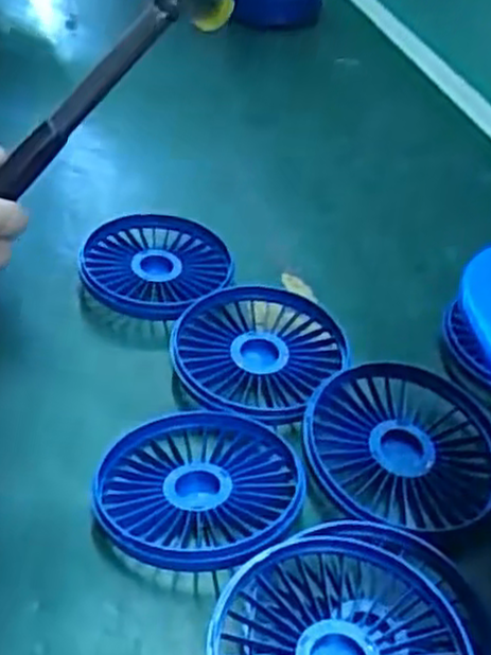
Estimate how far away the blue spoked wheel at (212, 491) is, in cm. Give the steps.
Edge pixels: (91, 491), (305, 491)
True span ≈ 9.2 cm
Span in pixels = 305 - 91 = 214 px
Focal length ≈ 800 px
Depth = focal length · true span / span in pixels = 800 · 9.2 / 214 = 34.4 cm
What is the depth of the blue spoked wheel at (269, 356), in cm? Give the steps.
Edge pixels: (170, 352), (348, 352)
True span ≈ 9.2 cm
Span in pixels = 348 - 170 = 178 px
Depth = focal length · true span / span in pixels = 800 · 9.2 / 178 = 41.3 cm
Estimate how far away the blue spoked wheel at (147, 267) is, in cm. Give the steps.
Edge pixels: (79, 267), (233, 267)
True span ≈ 8.9 cm
Span in pixels = 233 - 79 = 154 px
Depth = focal length · true span / span in pixels = 800 · 8.9 / 154 = 46.2 cm
